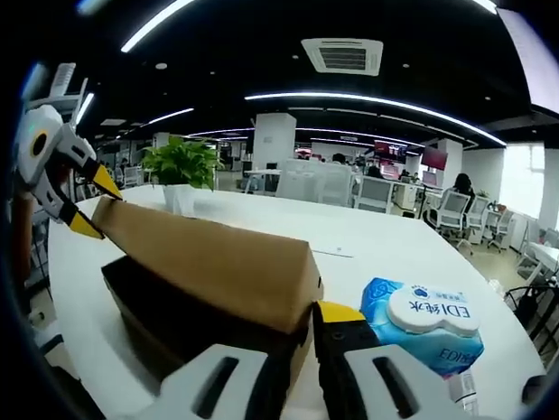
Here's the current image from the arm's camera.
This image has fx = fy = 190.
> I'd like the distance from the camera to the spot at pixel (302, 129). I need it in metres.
around 5.358 m
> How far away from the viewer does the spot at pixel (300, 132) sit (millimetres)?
around 5389 mm
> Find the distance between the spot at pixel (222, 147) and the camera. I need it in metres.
around 5.706 m
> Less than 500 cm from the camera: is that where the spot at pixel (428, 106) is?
yes
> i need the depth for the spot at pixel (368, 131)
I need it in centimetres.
around 489.4 cm
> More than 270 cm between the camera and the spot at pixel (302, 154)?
yes
